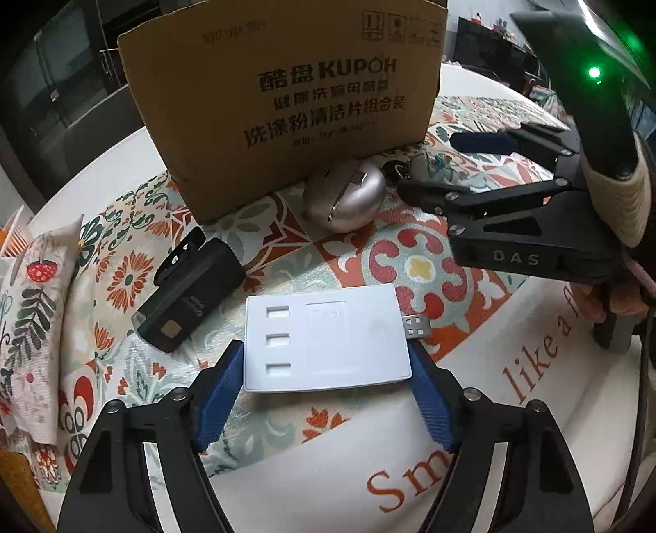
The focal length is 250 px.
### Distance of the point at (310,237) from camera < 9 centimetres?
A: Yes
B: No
B

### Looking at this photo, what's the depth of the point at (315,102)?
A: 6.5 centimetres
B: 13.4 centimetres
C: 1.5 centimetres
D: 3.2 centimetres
B

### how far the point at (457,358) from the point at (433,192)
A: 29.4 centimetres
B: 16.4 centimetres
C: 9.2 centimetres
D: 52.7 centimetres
C

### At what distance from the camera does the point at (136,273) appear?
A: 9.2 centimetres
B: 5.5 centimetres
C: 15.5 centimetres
C

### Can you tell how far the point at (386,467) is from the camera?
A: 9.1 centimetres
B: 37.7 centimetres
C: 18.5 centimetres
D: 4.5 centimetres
A

